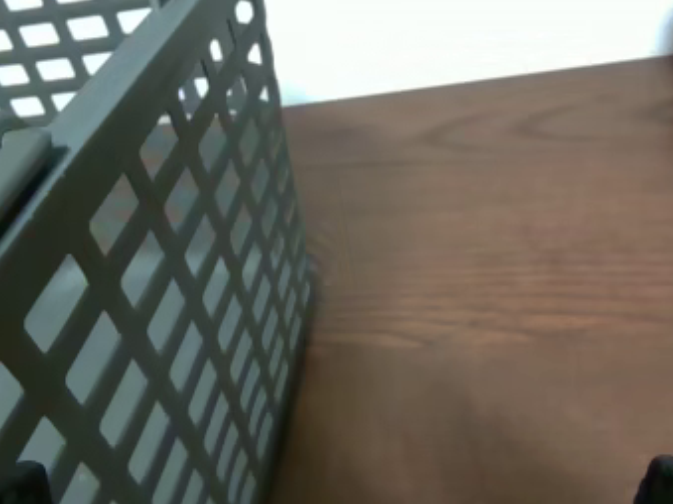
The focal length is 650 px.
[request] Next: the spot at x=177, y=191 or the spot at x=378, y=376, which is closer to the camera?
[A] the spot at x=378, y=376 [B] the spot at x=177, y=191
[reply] B
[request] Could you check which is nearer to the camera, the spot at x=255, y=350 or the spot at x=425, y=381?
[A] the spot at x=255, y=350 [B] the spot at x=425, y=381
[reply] A
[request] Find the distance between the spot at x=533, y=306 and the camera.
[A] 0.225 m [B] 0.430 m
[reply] B
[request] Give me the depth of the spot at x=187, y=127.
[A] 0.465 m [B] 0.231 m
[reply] B
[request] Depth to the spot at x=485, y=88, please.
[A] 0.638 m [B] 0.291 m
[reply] A
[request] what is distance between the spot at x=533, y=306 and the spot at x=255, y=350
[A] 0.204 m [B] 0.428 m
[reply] A
